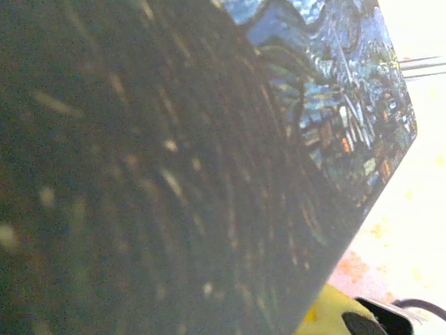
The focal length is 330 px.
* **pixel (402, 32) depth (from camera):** 23 in
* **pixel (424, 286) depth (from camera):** 24 in
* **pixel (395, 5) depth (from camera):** 21 in
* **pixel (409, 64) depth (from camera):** 26 in
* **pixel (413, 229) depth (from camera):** 25 in
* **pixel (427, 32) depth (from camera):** 23 in
